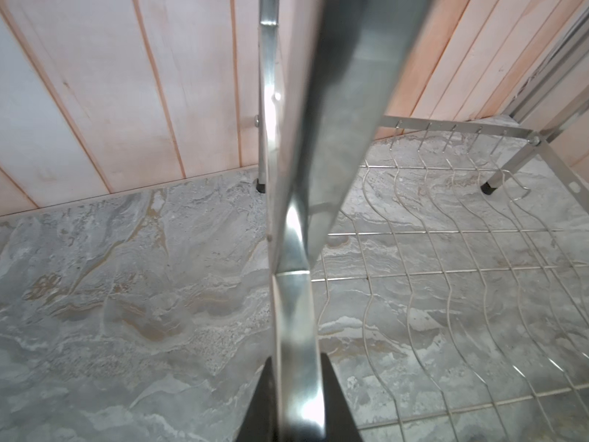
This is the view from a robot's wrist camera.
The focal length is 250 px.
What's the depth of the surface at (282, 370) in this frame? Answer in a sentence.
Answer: From the lens, the surface at (282, 370) is about 5.9cm away.
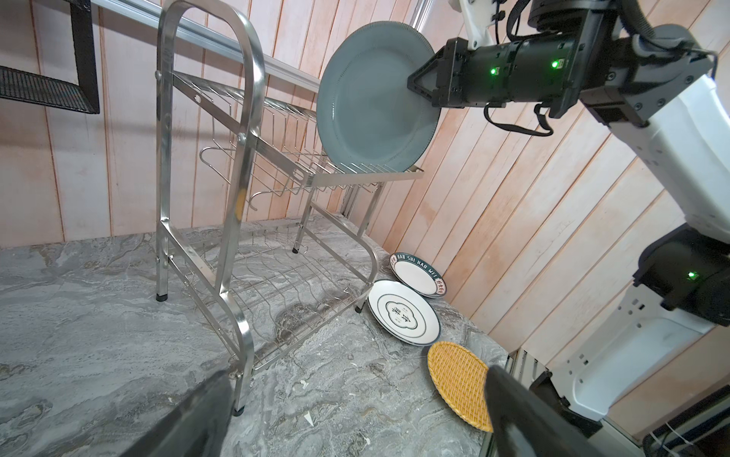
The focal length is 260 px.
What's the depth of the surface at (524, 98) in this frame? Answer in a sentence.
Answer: From the lens, the surface at (524, 98) is about 27.9cm away.
